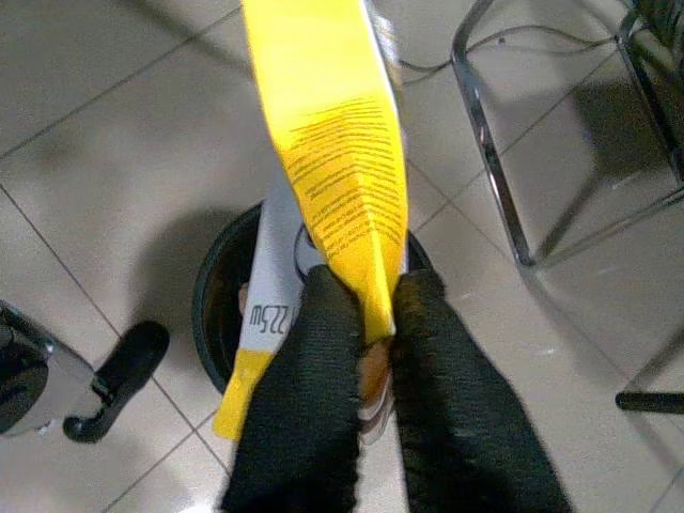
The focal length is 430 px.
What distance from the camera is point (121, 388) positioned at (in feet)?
1.955

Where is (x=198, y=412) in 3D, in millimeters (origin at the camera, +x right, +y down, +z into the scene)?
(-202, 229, 616)

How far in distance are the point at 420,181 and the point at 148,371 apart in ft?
1.715

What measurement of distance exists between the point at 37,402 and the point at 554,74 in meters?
0.944

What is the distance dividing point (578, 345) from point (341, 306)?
0.742m

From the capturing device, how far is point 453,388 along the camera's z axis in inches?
2.47

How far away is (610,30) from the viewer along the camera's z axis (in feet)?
2.840

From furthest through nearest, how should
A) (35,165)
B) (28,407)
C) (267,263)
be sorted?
(35,165)
(28,407)
(267,263)

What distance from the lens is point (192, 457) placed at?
60.1cm

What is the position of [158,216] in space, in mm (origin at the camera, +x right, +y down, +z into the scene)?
(-288, -56, 687)

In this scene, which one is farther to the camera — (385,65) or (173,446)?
(173,446)

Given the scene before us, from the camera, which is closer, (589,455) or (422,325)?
(422,325)

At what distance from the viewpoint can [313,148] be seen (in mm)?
108

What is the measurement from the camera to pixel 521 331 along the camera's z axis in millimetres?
695

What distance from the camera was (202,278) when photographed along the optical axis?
0.429 meters

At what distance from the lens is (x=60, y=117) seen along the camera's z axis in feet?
2.385

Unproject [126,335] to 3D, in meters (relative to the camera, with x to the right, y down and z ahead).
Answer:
(-0.312, 0.122, 0.633)

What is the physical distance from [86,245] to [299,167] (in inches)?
26.68

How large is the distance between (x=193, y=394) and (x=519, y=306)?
0.524 meters

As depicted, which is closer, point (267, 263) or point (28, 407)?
point (267, 263)

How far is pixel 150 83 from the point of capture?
29.76 inches

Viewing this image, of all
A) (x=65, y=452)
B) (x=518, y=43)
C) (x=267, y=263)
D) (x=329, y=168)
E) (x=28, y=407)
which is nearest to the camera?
(x=329, y=168)

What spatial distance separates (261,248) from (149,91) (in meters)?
0.719
